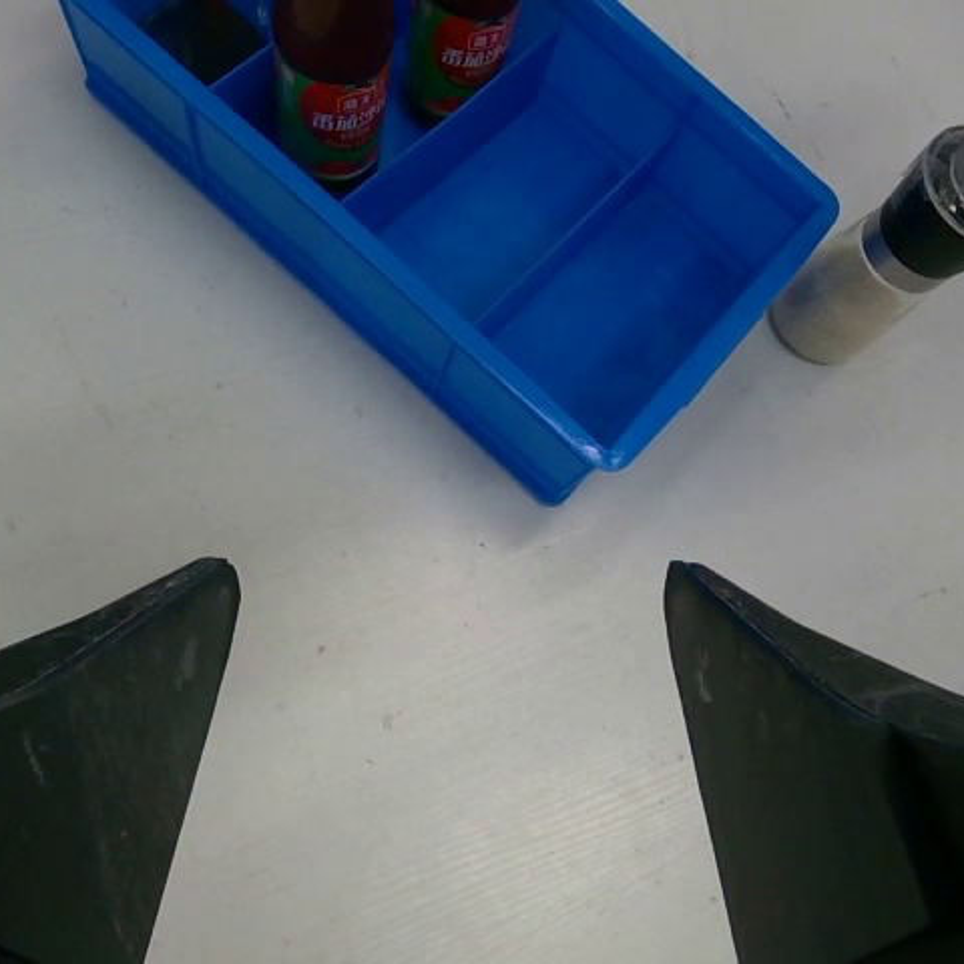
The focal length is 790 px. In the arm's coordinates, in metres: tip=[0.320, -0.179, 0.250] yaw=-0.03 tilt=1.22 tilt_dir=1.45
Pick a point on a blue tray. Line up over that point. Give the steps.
Blue tray: pixel (559, 256)
Spot straight below the gripper: (357, 681)
Offset right in the picture ≈ 0.088 m
Offset up in the picture ≈ 0.206 m
Picture right, in the arm's axes = (cos(yaw), sin(yaw)) = (cos(-0.03), sin(-0.03)) = (1.000, -0.030)
Picture up, in the arm's axes = (-sin(yaw), cos(yaw)) = (0.030, 1.000)
Move = offset right × picture right + offset up × picture up = 0.088 × (1.000, -0.030) + 0.206 × (0.030, 1.000) = (0.094, 0.203) m
Goal = tip + move = (0.320, -0.179) + (0.094, 0.203) = (0.414, 0.024) m
Distance to move = √(0.094² + 0.203²) = 0.224 m
Lined up before the move (within 0.02 m)? 0.224 ≥ 0.02, so no
